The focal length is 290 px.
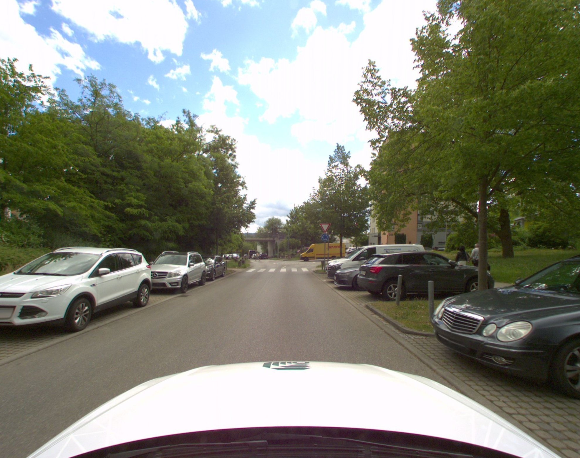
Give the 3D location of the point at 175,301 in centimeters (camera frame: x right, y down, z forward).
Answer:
(-394, 245, 948)

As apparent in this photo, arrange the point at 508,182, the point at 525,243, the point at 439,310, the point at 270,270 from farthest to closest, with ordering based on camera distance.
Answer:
the point at 525,243, the point at 270,270, the point at 508,182, the point at 439,310

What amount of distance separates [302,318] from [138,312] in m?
4.55

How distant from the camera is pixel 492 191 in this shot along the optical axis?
26.4ft

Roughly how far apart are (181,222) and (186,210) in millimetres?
1224

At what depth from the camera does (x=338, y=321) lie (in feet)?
21.0

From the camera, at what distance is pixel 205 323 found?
6376mm

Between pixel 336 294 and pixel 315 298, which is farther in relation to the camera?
pixel 336 294

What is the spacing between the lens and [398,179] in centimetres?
743

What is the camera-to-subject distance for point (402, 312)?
6431 millimetres

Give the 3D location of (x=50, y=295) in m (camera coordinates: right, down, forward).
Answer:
(-4.52, 1.24, 5.16)

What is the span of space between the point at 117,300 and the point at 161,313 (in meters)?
1.17

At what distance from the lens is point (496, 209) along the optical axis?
8354 millimetres

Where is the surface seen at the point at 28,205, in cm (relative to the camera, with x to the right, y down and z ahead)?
(-1003, -88, 1077)

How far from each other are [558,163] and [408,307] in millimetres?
4032

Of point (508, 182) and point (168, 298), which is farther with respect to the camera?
point (168, 298)

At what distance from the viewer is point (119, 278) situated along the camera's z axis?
6898 millimetres

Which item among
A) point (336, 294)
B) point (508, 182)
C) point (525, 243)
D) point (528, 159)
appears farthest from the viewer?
point (525, 243)

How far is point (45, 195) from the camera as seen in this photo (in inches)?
482

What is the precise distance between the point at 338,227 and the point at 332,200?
2.08 meters

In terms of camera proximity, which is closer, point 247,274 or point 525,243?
point 247,274

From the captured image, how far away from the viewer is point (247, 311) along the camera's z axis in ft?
24.5

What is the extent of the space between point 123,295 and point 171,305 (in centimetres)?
170
